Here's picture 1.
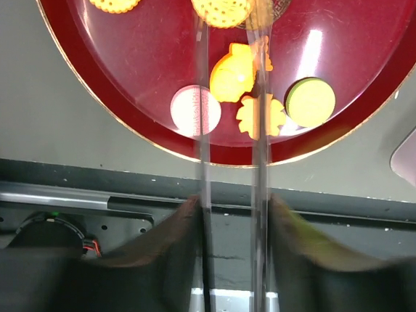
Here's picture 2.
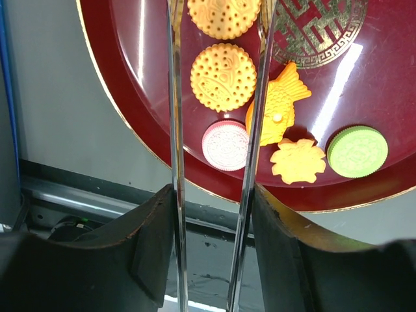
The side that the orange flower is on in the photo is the right.
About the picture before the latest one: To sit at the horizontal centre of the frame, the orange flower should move left.
